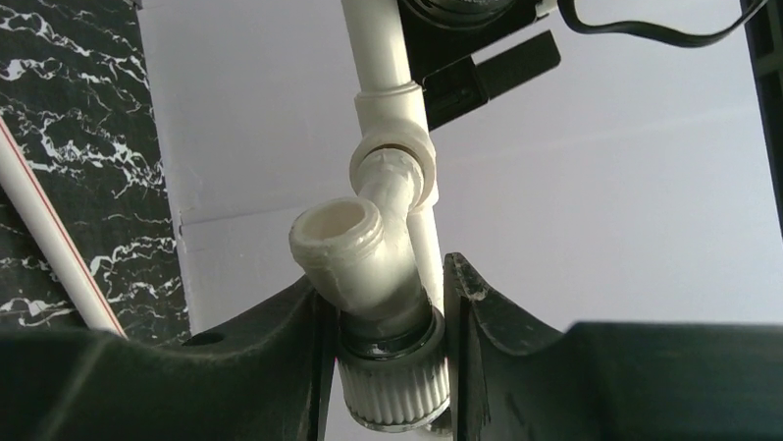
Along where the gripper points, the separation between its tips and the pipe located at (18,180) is 19.2 cm.
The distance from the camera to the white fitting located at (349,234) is 9.3 cm.
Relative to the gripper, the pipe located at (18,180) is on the left.
